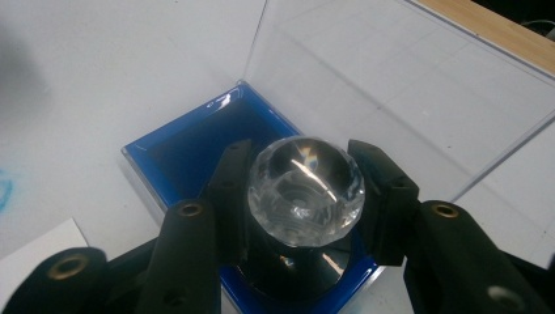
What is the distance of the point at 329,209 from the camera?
82 millimetres

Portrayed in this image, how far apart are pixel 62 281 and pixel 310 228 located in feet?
0.186

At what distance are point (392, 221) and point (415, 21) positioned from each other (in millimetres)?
265

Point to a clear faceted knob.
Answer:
(304, 190)

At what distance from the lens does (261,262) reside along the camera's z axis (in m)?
0.096

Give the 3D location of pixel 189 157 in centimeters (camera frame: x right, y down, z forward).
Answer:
(-4.8, 0.0, 15.7)

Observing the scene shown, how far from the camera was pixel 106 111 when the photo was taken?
7.43 inches

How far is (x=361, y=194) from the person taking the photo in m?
0.084

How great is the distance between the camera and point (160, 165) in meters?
0.153

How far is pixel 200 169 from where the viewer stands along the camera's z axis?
0.504 ft

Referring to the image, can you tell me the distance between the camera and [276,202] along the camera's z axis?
83 millimetres

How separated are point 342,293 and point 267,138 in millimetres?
90

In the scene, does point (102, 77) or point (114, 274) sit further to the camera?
point (102, 77)

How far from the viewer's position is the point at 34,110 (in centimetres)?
18.5

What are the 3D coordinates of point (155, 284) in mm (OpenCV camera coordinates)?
(-22, 23, 50)

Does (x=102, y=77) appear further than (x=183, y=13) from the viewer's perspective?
No

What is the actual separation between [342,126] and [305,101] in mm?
32

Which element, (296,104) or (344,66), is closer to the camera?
(296,104)
